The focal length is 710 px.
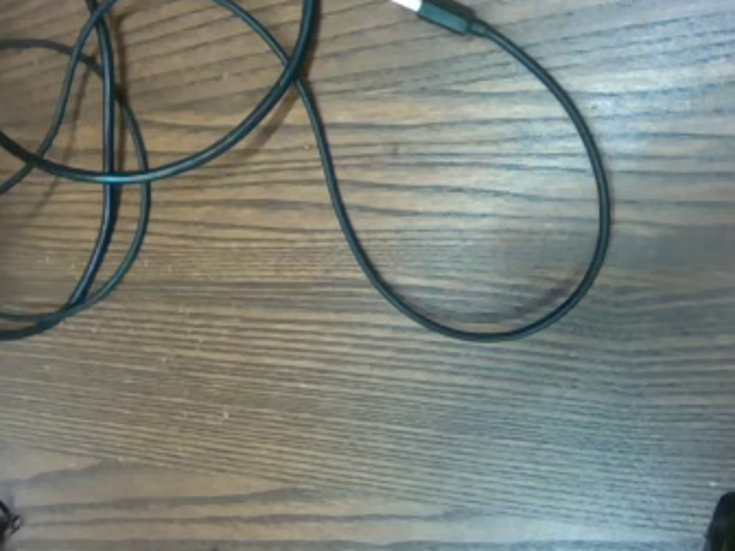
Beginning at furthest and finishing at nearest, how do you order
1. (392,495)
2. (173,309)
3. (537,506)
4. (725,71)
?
(173,309) > (392,495) > (537,506) > (725,71)

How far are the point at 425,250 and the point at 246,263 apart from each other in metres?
0.080

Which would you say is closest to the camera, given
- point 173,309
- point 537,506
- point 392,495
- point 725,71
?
point 725,71

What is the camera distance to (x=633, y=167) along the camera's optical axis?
0.782ft

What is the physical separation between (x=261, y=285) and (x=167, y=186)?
6.1 centimetres

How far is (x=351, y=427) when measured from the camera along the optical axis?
11.60 inches

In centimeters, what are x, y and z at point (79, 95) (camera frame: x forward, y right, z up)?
(31.9, -13.1, 8.2)

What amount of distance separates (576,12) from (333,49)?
0.295 ft

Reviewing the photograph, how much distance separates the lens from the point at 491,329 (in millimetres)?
266

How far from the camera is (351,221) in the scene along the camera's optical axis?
0.280 meters

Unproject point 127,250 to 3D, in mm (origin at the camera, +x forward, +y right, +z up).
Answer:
(322, -109, 11)

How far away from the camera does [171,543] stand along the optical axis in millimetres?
341

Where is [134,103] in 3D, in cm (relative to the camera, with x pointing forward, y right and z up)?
(30.9, -10.2, 7.5)

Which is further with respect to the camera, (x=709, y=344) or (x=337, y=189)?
(x=337, y=189)

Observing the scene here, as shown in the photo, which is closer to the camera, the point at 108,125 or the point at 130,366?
the point at 108,125

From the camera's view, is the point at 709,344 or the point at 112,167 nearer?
the point at 709,344

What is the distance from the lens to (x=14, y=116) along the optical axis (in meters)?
0.335

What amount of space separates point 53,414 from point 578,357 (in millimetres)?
258

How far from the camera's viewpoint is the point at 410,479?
289 millimetres

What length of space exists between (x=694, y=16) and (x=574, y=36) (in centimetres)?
3.7

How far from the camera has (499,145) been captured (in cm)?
25.4

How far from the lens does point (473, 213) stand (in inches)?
10.28

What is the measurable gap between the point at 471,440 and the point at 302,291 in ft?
0.294
